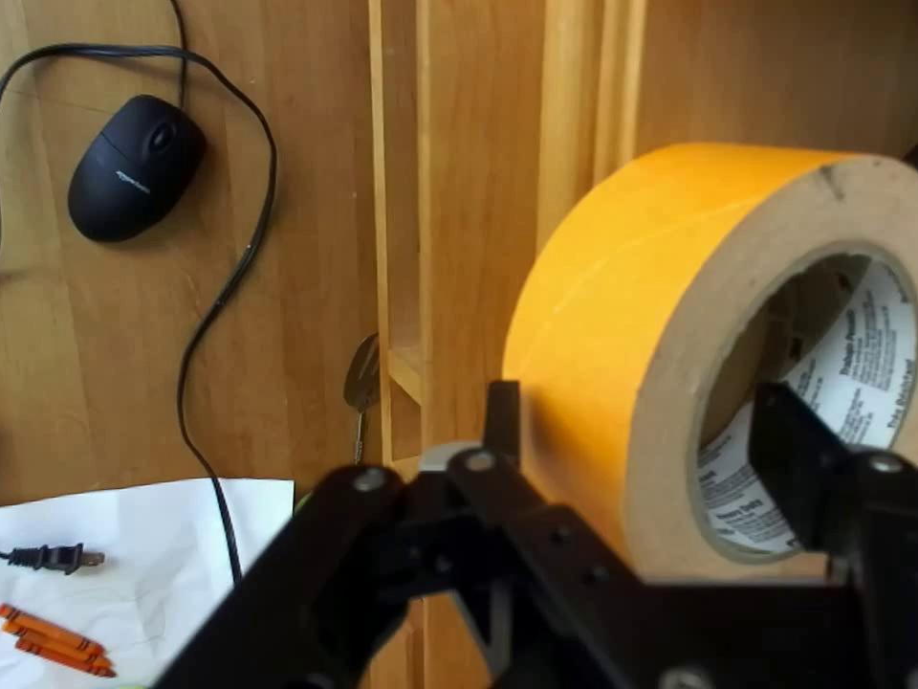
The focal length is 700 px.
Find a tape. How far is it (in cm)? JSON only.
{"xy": [751, 264], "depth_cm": 13.4}
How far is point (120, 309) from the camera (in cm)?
51.1
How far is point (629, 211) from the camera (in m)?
0.151
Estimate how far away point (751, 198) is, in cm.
13.2
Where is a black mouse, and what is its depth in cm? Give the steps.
Pixel: (142, 156)
Opposite edges: (91, 238), (176, 107)
Size in the image = sqrt((176 - 91)**2 + (238 - 107)**2) = 156 px
True size ~ 10.7 cm
Depth = focal length * true size / size in the image = 700 * 10.7 / 156 = 48.0 cm
